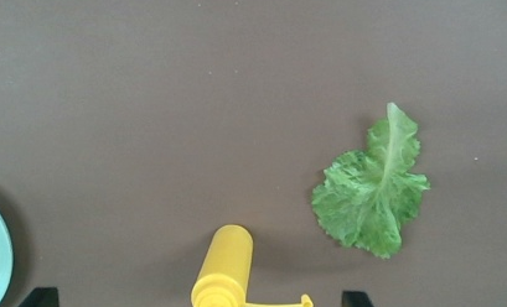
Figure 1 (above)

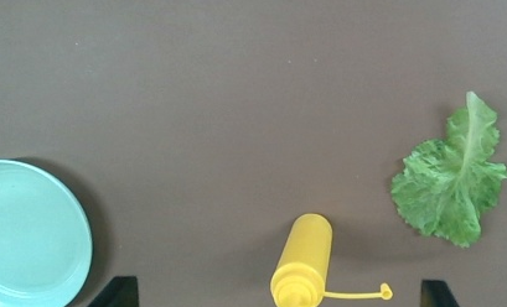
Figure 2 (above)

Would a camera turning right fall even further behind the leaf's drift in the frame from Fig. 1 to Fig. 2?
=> no
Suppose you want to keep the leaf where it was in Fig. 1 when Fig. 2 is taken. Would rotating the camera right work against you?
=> no
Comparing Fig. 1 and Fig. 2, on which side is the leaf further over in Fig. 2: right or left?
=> right
